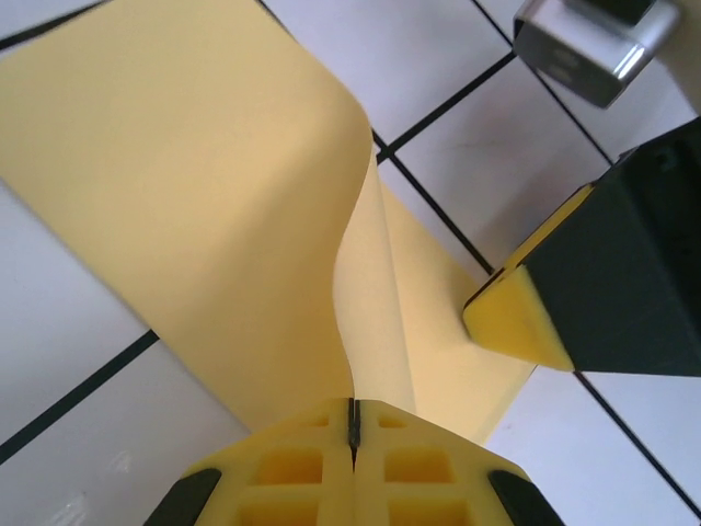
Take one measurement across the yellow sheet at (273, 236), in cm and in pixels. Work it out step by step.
Actual size ≈ 19.7 cm
Edges: (66, 25), (472, 438)
Size in pixels = √((472 - 66)² + (438 - 25)²) = 579 px
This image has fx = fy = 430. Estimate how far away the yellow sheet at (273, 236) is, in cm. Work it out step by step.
Depth = focal length · actual size / size in pixels = 430 · 19.7 / 579 = 14.6 cm
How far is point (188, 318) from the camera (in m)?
0.132
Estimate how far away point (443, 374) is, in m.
0.155
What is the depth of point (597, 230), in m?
0.117
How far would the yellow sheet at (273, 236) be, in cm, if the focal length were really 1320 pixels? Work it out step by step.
Depth = focal length · actual size / size in pixels = 1320 · 19.7 / 579 = 44.9 cm
